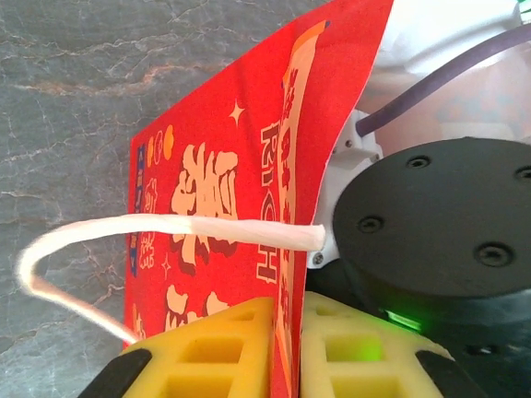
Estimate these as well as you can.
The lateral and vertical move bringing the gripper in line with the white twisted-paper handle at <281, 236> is 0.001 metres to the left and 0.028 metres up.
